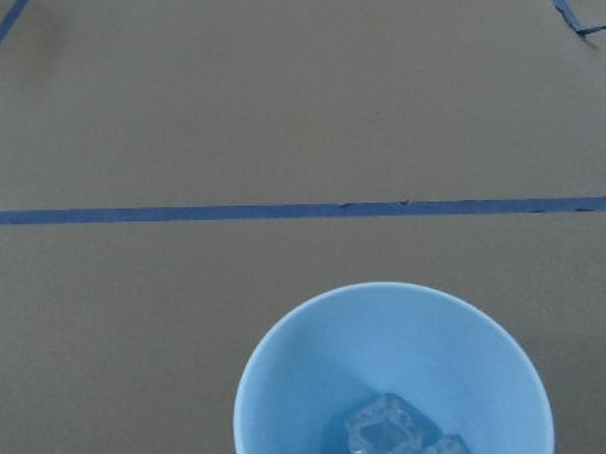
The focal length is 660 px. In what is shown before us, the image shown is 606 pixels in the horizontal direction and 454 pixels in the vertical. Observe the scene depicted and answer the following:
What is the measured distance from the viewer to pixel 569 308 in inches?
11.09

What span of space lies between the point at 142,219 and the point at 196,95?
4.27 inches

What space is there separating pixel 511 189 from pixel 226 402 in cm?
18.0

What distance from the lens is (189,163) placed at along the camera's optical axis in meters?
0.362

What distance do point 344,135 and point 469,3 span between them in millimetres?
182

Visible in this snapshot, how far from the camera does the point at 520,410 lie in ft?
0.559

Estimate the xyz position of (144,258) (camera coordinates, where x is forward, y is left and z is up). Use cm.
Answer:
(31.4, 7.5, -1.5)

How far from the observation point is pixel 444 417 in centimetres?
20.6

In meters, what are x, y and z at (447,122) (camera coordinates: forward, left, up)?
(0.378, -0.084, 0.060)

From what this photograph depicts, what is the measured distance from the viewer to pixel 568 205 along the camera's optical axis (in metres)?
0.327

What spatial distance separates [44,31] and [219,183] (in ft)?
0.712

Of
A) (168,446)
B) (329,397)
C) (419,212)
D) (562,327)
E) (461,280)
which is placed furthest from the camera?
(419,212)

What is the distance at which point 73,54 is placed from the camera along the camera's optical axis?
448 millimetres

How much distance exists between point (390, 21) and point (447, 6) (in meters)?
0.049

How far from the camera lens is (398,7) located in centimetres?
47.8

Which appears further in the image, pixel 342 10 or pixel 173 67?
pixel 342 10

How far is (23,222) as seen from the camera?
1.100 feet

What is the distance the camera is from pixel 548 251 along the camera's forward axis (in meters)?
0.305

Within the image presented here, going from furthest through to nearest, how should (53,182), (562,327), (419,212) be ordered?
(53,182), (419,212), (562,327)

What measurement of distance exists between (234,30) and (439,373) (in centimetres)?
33.4

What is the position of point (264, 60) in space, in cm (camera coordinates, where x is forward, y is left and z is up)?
(43.5, 2.5, 11.0)

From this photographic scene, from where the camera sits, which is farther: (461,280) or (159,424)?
(461,280)

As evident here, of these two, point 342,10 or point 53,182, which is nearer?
point 53,182
